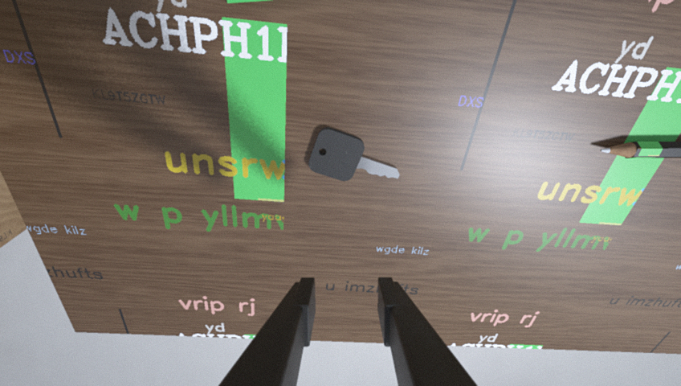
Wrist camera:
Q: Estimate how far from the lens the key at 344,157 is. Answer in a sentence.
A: Along the camera's viewing axis, the key at 344,157 is 16 centimeters out.
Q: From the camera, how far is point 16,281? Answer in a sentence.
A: The distance from the camera to point 16,281 is 119 centimeters.
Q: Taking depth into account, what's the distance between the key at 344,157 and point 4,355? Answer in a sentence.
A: In the real scene, the key at 344,157 and point 4,355 are separated by 205 centimeters, point to point.
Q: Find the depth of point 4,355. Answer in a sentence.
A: The estimated depth of point 4,355 from the camera is 140 centimeters.
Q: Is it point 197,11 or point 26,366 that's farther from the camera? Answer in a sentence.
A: Of point 197,11 and point 26,366, the camera is farther from point 26,366.
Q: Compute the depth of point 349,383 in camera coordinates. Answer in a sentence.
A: From the look of it, point 349,383 is 159 centimeters from the camera.
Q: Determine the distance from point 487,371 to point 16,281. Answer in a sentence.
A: The actual distance between point 487,371 and point 16,281 is close to 205 centimeters.
